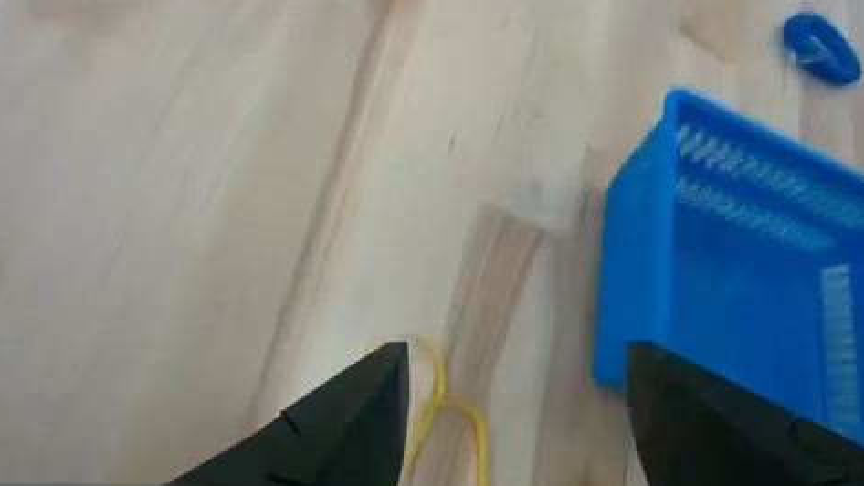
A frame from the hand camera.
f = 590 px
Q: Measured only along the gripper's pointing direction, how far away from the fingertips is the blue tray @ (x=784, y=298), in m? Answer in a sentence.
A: The forward offset of the blue tray @ (x=784, y=298) from the gripper's fingertips along the approach axis is 0.159 metres.
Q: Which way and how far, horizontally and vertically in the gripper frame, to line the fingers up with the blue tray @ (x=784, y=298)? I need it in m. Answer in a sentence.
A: To line the gripper up with the blue tray @ (x=784, y=298) in its own frame, it should move 0.139 metres to the right and 0.057 metres down.
